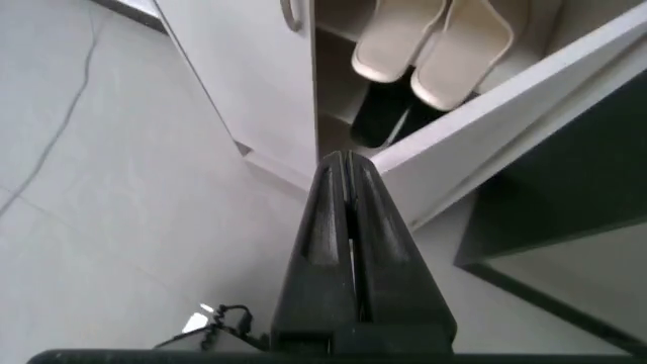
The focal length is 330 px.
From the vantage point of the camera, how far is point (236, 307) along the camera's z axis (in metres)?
0.86

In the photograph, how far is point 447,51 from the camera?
1.360 ft

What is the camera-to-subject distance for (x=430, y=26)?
1.391ft

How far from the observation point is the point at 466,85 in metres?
0.40

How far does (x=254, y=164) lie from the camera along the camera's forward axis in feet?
3.08

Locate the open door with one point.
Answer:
[505,120]

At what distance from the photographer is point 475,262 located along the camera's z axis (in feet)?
2.66
